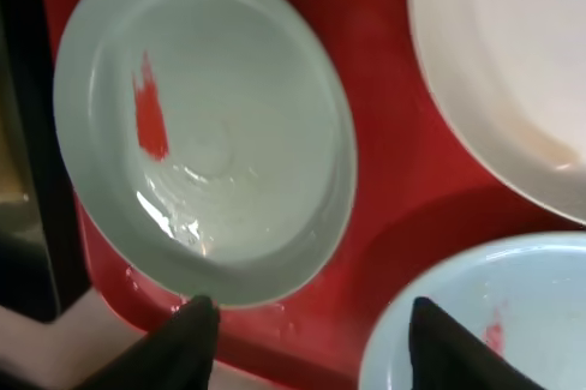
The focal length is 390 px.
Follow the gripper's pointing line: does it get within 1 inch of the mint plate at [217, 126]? no
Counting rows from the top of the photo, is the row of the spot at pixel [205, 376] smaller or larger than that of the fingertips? larger
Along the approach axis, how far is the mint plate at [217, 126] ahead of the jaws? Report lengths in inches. 5.4 inches
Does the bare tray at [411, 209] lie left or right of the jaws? right
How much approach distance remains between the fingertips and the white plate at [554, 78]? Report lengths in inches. 3.2 inches
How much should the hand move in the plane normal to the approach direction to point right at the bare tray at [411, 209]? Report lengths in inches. 1.9 inches right, 1.0 inches down
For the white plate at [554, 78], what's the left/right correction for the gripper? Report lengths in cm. 9.5 centimeters right
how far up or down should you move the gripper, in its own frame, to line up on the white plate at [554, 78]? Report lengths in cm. 4.2 centimeters up
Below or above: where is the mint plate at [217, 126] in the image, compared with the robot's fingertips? above
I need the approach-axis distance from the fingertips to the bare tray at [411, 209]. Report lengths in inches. 3.7 inches
